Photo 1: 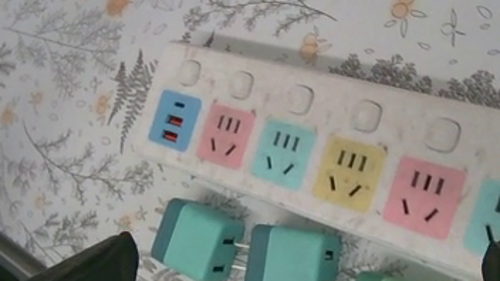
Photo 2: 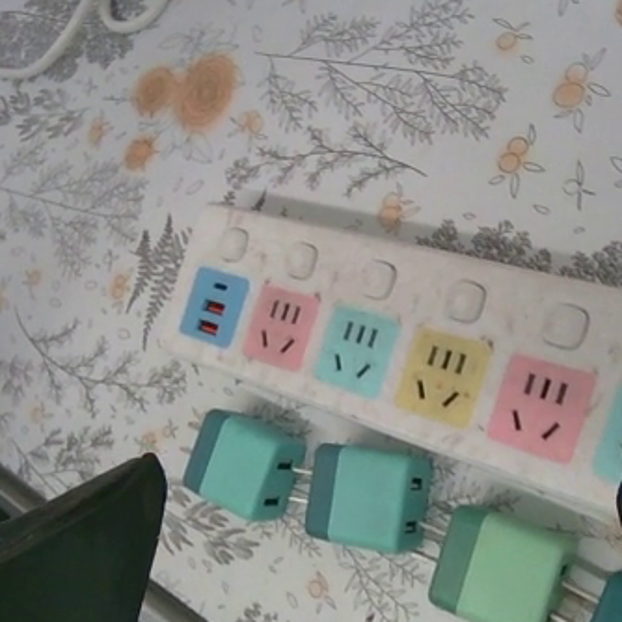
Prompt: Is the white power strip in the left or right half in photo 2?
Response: Right

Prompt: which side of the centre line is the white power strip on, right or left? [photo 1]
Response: Right

